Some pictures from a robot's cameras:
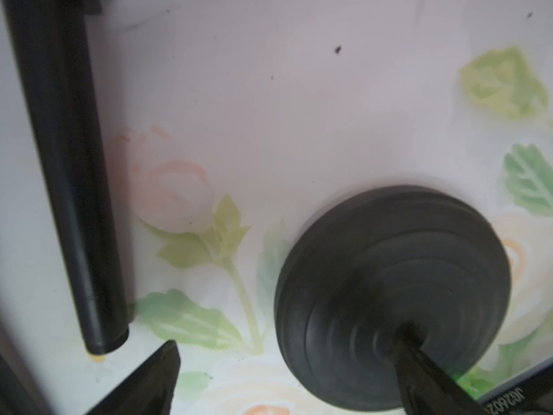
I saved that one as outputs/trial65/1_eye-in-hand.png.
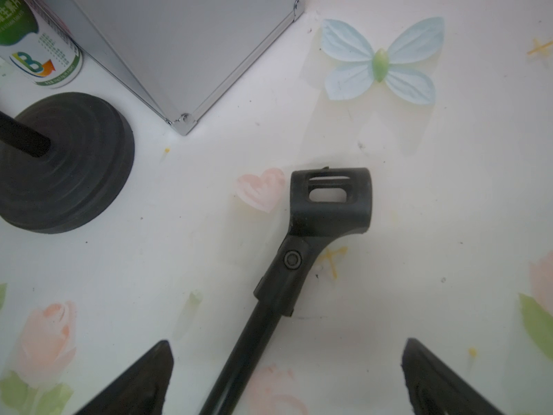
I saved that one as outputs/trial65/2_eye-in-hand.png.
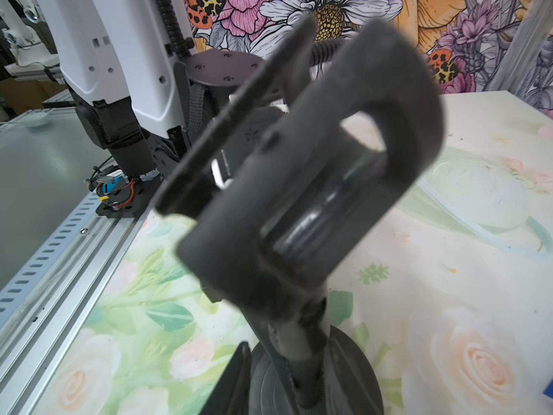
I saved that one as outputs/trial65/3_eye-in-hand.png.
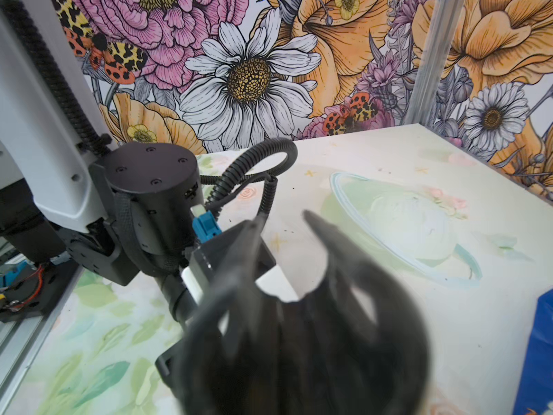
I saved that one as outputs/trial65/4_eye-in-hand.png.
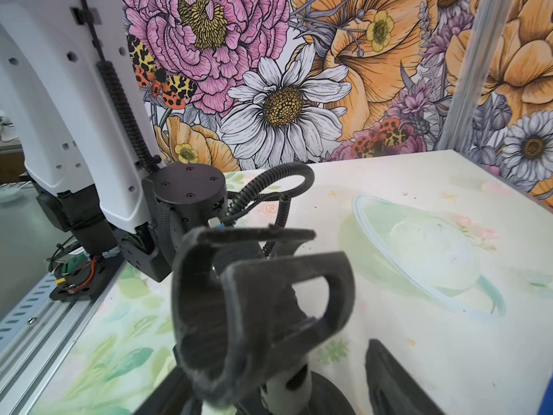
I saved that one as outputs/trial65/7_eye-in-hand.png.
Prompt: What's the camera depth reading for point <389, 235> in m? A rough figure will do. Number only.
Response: 0.37

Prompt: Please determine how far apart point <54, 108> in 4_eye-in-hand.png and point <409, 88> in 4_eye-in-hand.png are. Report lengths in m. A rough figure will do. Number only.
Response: 0.71

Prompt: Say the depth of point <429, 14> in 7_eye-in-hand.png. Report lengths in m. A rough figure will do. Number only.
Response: 0.49

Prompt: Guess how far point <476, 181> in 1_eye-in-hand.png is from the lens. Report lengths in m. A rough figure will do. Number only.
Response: 0.10

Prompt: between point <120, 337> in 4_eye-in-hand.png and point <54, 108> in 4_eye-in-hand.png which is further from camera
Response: point <120, 337> in 4_eye-in-hand.png

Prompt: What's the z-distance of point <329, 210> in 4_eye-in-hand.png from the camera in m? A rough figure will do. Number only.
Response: 0.39

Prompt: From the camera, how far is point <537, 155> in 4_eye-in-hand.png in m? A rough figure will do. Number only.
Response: 0.38

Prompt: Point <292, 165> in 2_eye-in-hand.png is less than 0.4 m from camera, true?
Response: Yes

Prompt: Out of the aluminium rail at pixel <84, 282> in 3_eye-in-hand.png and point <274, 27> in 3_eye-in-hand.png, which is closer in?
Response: aluminium rail at pixel <84, 282> in 3_eye-in-hand.png

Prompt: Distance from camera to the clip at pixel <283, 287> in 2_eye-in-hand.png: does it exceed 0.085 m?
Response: Yes

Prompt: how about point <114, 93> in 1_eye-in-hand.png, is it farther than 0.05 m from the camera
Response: Yes

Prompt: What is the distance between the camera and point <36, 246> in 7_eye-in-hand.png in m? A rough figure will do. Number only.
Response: 0.46

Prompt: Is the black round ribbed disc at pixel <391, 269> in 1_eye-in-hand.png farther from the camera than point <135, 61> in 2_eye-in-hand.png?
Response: No

